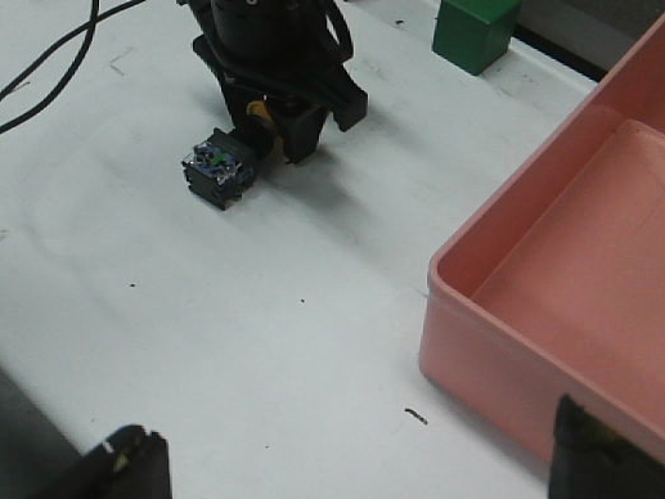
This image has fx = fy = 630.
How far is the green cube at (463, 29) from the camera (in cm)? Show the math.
True span ≈ 6.2 cm
Edge pixels: (436, 24), (509, 40)
Apparent span = sqrt((509 - 436)^2 + (40 - 24)^2) = 75 px
Depth = focal length * true span / apparent span = 630 * 6.2 / 75 = 52.1 cm
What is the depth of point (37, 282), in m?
0.396
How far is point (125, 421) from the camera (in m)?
0.353
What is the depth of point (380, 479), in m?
0.346
